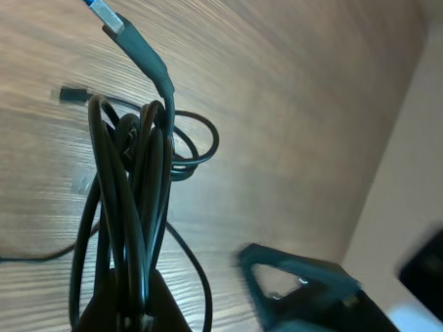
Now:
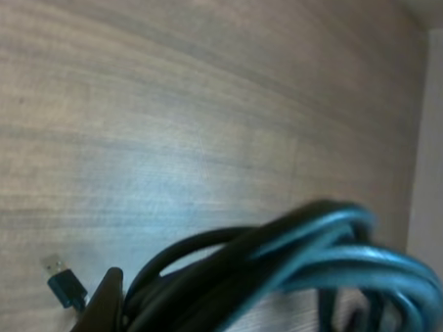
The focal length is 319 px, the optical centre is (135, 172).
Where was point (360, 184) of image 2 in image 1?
[337, 160]
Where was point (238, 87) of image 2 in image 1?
[258, 43]
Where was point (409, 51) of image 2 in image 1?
[409, 44]
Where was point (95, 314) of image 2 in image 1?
on the gripper
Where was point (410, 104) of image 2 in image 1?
[396, 95]
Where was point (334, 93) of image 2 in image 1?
[337, 70]
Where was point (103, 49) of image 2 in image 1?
out of view
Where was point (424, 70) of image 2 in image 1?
[416, 65]
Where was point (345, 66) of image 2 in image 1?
[353, 45]
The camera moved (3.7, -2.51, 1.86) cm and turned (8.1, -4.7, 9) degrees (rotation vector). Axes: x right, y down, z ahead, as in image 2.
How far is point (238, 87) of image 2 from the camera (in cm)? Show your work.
In image 1: (258, 43)
Lens distortion: small
With the camera's turn undone = (258, 43) rotated by (-8.1, 4.7, -9) degrees = (264, 71)
Disparity in x = 264 - 238 = 26 px
Pixels from centre = 264 - 135 = 129 px
Depth = (focal length * move right - pixels from centre * move ahead) / disparity = (319 * 3.7 - 129 * 1.86) / 26 = (1180.3 - 239.94) / 26 = 940.36 / 26 = 36.2 cm
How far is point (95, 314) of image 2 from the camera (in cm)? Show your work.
In image 1: it moves with the camera, so can't triangulate
Depth: about 6.5 cm
